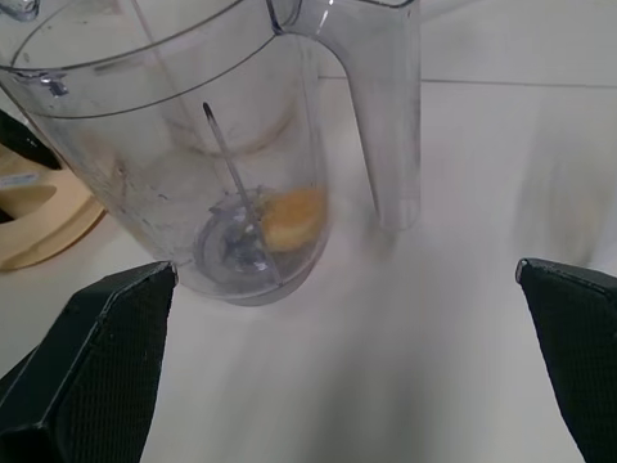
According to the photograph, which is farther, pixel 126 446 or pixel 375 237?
pixel 375 237

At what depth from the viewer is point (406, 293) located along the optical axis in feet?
0.93

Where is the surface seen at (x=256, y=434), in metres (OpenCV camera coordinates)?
(-0.026, 0.100, 0.249)

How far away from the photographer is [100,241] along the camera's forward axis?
14.26 inches

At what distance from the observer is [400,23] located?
16.2 cm

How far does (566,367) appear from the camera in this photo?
0.08m

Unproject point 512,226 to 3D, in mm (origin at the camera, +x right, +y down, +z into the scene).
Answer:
(119, -2, 297)

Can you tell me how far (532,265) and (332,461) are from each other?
0.568 ft

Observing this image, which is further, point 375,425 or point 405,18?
point 375,425

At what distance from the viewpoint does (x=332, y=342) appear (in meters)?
0.27

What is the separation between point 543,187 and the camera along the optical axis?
0.31m

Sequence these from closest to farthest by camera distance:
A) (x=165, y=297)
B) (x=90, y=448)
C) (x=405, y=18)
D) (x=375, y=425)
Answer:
(x=90, y=448), (x=165, y=297), (x=405, y=18), (x=375, y=425)

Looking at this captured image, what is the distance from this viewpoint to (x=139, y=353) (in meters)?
0.08

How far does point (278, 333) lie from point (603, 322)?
224 millimetres

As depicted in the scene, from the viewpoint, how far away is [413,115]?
0.21 meters

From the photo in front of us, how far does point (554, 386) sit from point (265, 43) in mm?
134

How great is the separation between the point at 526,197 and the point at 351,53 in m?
0.18
